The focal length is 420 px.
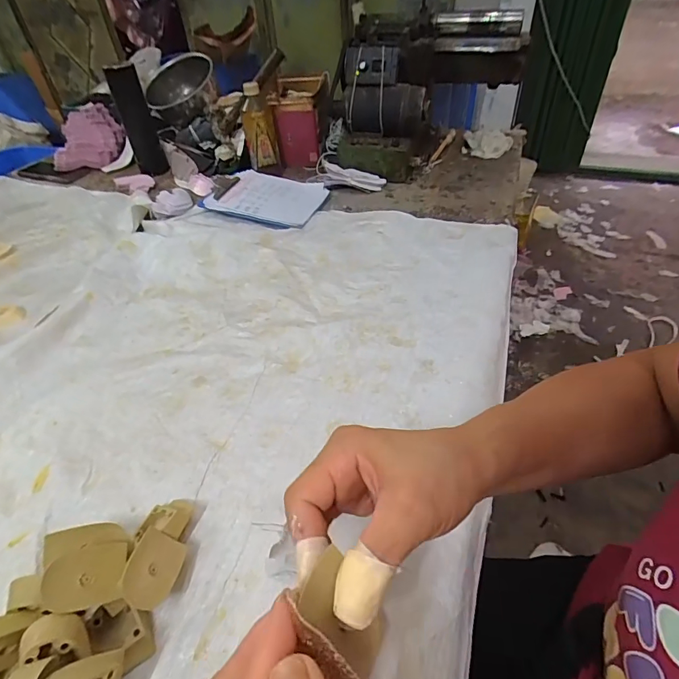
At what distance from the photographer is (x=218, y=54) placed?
6.783 feet

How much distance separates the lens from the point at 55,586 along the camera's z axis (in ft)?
0.967

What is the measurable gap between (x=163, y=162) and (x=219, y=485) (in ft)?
2.894

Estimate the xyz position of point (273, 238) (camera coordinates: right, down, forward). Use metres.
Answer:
(-0.113, -0.174, 0.720)

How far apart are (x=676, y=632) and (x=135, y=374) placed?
0.537 meters

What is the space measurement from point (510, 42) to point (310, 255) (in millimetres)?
640

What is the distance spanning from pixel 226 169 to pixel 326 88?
0.926ft

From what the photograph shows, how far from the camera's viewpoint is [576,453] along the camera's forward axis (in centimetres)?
27.2

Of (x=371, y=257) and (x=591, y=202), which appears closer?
(x=371, y=257)

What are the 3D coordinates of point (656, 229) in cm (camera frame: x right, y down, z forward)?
(152.6, -53.0, 201.5)

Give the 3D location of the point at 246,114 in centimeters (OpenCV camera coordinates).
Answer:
(-18.5, -44.8, 83.4)

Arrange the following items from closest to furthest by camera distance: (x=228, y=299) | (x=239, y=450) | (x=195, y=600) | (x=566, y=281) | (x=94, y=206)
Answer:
1. (x=195, y=600)
2. (x=239, y=450)
3. (x=228, y=299)
4. (x=94, y=206)
5. (x=566, y=281)

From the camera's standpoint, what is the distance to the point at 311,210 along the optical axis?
826 millimetres

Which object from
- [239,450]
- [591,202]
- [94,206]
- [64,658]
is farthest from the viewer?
[591,202]

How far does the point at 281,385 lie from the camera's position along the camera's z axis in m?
0.504

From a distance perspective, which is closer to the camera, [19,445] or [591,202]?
[19,445]

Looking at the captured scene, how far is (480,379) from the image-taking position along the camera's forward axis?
1.600ft

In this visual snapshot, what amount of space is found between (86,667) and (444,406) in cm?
36.7

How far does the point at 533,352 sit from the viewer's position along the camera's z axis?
1.449m

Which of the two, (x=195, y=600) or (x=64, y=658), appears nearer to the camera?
(x=64, y=658)

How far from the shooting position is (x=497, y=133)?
96.5 centimetres

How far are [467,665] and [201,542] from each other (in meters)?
0.237

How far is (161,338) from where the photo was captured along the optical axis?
56.9 cm
